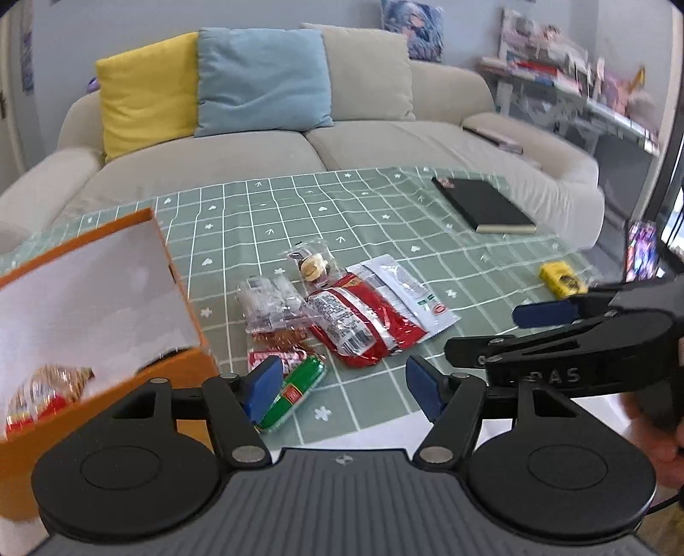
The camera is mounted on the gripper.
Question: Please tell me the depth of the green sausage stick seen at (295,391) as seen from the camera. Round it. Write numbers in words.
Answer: Twenty-five centimetres

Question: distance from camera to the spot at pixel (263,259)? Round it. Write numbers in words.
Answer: Forty-one centimetres

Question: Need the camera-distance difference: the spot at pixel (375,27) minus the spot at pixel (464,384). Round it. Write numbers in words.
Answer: One hundred centimetres

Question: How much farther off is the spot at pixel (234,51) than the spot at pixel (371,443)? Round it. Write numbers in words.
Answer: Fifty-three centimetres

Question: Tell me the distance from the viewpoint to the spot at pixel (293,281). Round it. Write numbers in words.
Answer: Thirty-eight centimetres

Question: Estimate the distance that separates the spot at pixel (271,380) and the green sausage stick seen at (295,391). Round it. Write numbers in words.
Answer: Thirteen centimetres

